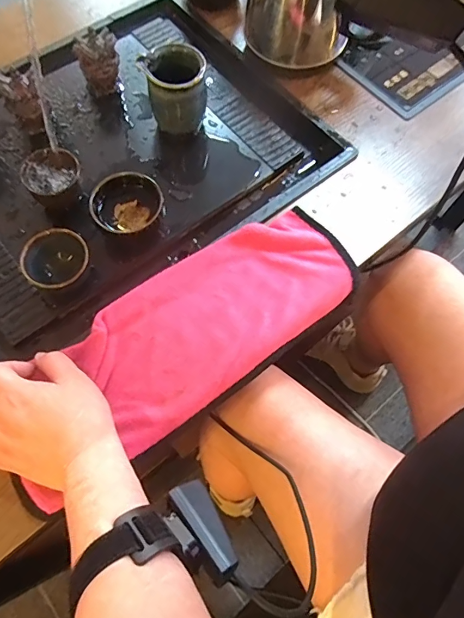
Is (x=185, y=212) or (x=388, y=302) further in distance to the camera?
(x=388, y=302)

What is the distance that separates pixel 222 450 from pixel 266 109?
43.2cm

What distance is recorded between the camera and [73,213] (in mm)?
480

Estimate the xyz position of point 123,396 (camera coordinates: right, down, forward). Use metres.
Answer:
(-0.099, 0.080, 0.387)

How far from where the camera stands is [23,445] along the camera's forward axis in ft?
1.090

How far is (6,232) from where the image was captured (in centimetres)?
46.1

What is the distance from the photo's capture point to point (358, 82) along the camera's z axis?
1.820 ft

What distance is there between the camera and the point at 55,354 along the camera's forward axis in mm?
374

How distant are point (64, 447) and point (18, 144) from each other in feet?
1.236

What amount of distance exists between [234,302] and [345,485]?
0.214 metres

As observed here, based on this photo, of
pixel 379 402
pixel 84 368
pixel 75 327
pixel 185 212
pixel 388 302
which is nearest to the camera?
pixel 84 368

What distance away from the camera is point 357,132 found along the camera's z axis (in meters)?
0.522

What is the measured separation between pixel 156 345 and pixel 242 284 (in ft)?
0.349

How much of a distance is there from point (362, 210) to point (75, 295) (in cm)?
33.4

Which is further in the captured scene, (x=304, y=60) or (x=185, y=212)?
(x=304, y=60)

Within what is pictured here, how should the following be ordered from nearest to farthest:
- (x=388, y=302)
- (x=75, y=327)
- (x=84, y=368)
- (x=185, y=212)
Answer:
1. (x=84, y=368)
2. (x=75, y=327)
3. (x=185, y=212)
4. (x=388, y=302)

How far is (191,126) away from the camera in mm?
497

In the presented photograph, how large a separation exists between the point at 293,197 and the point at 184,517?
0.339 metres

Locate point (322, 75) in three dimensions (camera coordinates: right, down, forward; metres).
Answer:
(0.117, -0.303, 0.550)

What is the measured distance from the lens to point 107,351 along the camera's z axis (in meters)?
0.399

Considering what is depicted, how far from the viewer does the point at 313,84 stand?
1.789 feet

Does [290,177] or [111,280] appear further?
[290,177]

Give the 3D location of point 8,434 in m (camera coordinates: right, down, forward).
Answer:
(-0.176, 0.099, 0.333)
